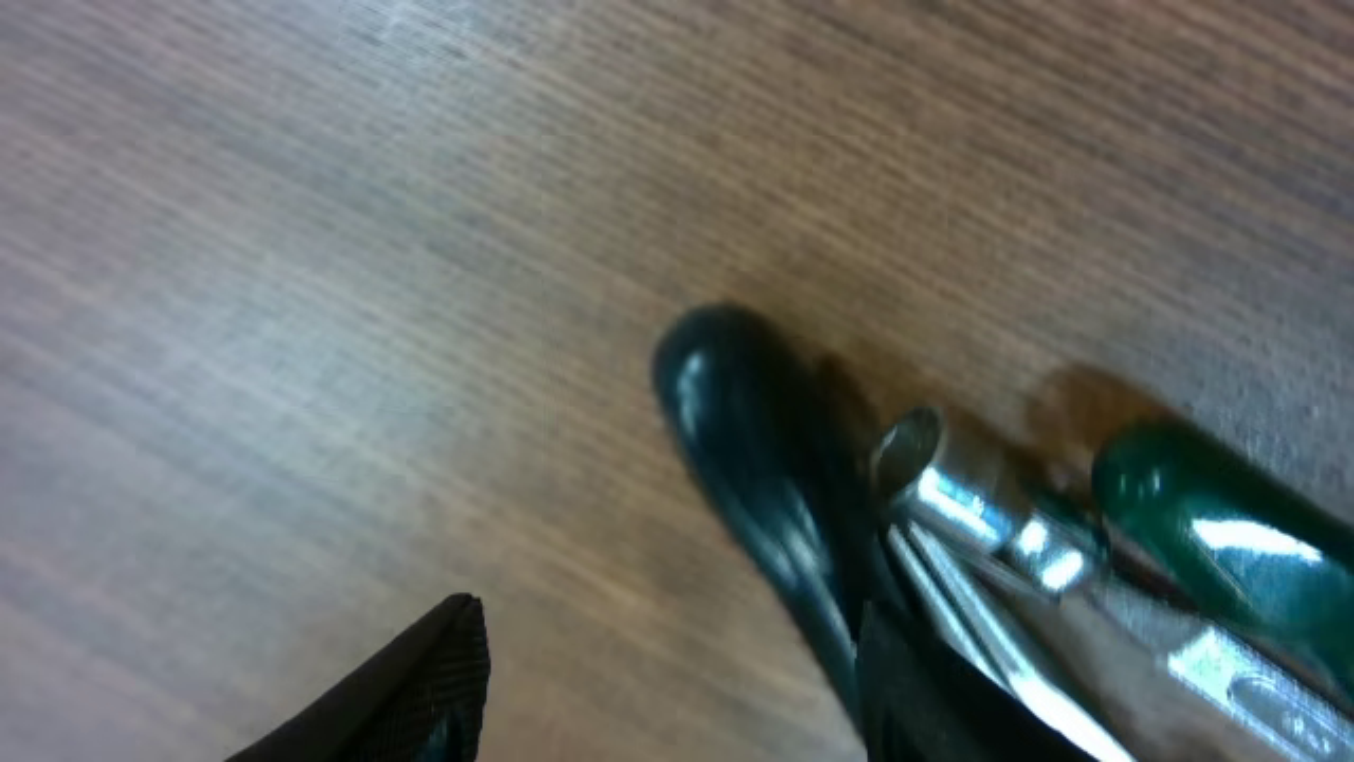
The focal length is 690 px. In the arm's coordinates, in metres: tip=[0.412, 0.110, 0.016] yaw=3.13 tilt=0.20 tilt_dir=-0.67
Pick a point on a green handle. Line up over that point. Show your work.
Green handle: pixel (1249, 542)
Where the gripper would land: (695, 528)
Offset right in the image ≈ 0.076 m
Offset up in the image ≈ 0.014 m (as if seen from straight overhead; perspective puts the point's pixel below the landing spot)
Image right, in the arm's axes = (cos(yaw), sin(yaw)) = (cos(3.13), sin(3.13)) = (-1.000, 0.012)
Image up, in the arm's axes = (-sin(yaw), cos(yaw)) = (-0.012, -1.000)
Move = offset right × image right + offset up × image up = 0.076 × (-1.000, 0.012) + 0.014 × (-0.012, -1.000) = (-0.076, -0.013) m
New position = tip + move = (0.412, 0.110) + (-0.076, -0.013) = (0.336, 0.097) m
Length of the move = √((-0.076)² + (-0.013)²) = 0.077 m
Lined up before the move (within 0.02 m)? 0.077 ≥ 0.02, so no
